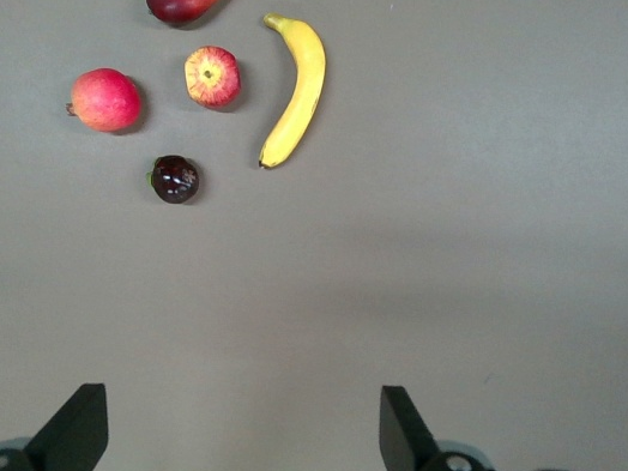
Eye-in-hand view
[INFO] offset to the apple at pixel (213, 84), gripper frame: Left: 5.9 cm, up: 20.3 cm and forward: 39.7 cm
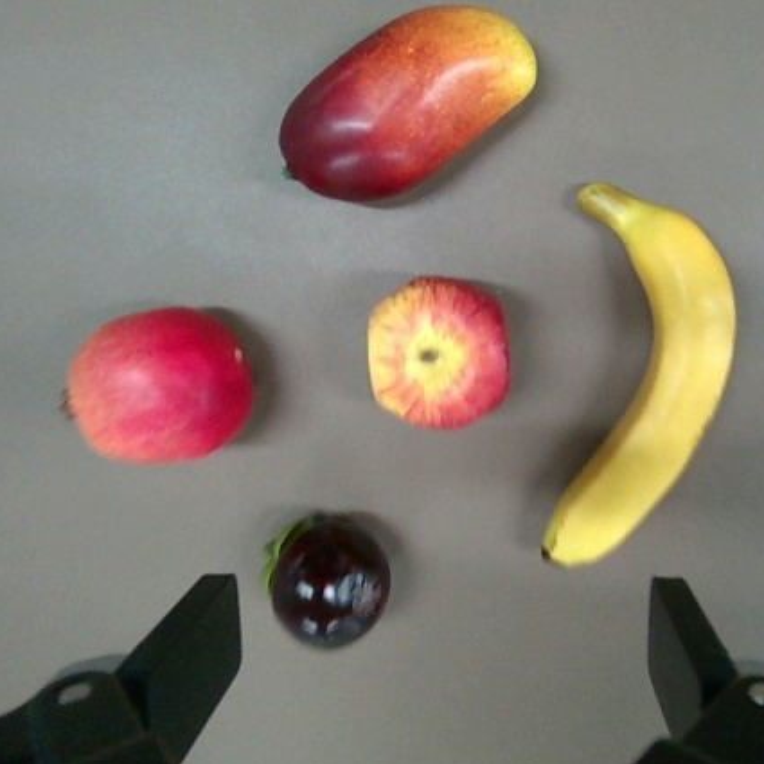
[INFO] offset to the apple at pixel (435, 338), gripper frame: Left: 1.2 cm, up: 5.5 cm and forward: 14.2 cm
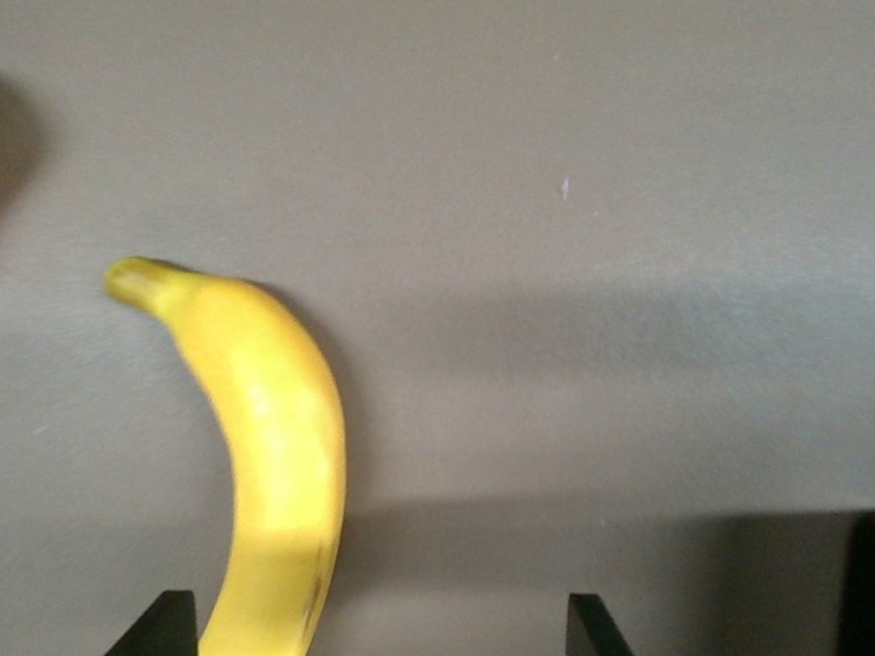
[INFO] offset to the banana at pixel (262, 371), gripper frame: Left: 3.9 cm, up: 6.5 cm and forward: 3.6 cm
